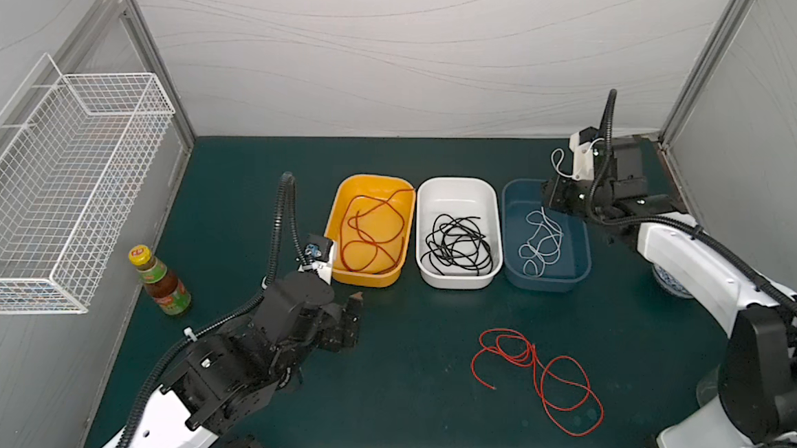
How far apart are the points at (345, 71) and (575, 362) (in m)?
0.746
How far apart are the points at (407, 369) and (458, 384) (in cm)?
9.1
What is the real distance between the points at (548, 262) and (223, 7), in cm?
82.2
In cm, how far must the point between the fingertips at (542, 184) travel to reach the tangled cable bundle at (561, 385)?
34.9
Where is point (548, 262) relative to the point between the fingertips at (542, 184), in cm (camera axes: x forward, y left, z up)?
9.0, -3.5, -15.7
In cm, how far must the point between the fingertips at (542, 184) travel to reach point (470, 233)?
21.1
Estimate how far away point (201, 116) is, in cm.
119.8
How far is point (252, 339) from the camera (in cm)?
52.4
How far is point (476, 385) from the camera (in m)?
0.862
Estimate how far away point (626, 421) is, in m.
0.818
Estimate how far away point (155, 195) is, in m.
1.136
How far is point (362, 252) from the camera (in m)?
1.019
